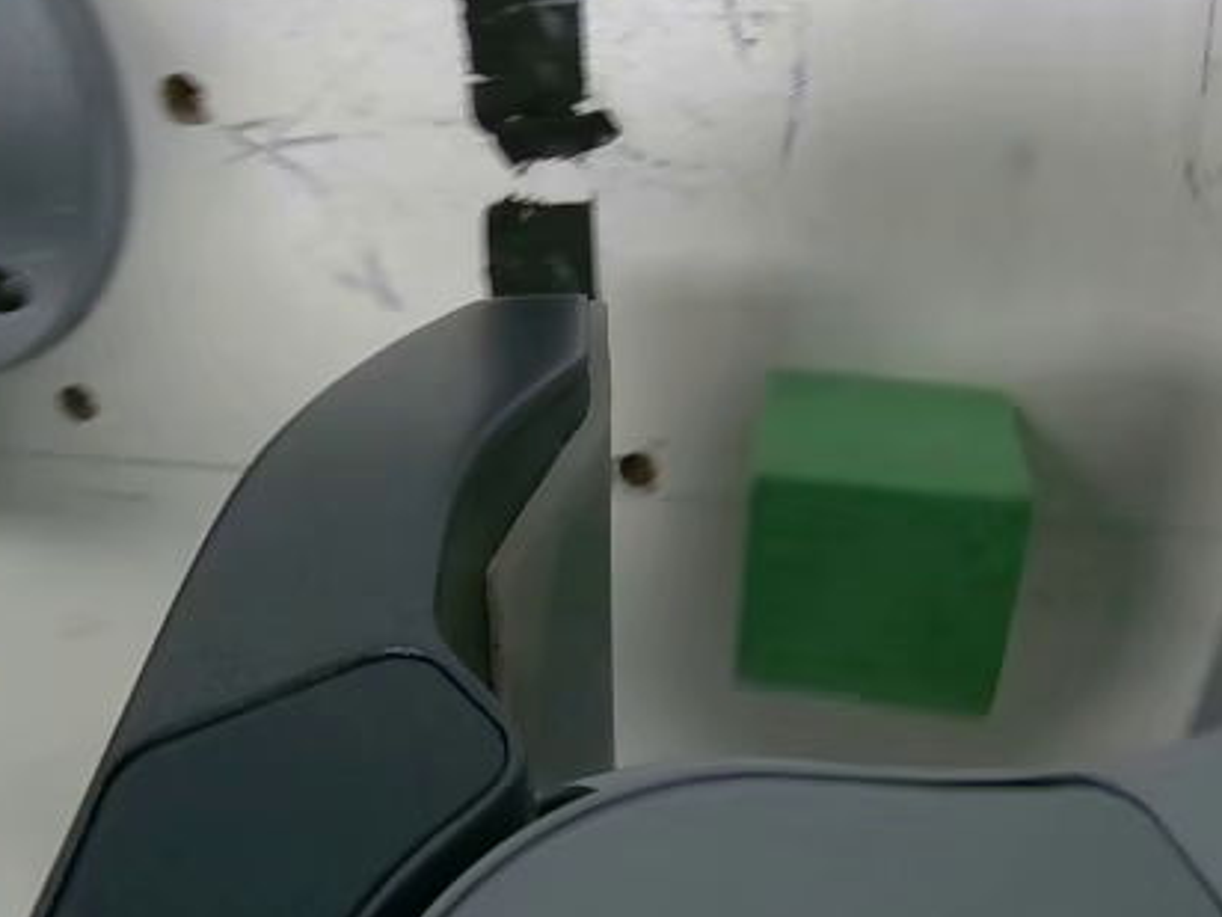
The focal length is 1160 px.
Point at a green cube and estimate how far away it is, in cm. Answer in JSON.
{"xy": [888, 514], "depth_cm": 15.1}
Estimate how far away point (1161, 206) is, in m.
0.164
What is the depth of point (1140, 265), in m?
0.168
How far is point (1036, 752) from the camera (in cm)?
21.1
